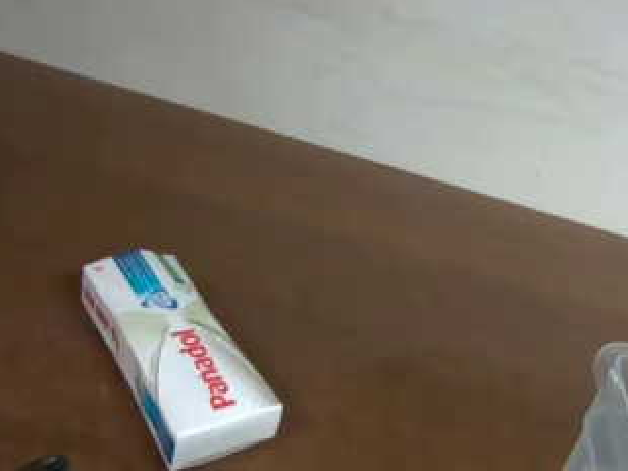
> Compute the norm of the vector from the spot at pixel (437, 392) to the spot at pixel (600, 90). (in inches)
13
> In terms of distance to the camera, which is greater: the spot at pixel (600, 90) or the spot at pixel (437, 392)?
spot at pixel (600, 90)
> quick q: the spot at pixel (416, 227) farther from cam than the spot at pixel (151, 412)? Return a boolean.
True
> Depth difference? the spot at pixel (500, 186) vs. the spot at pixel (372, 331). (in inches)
8
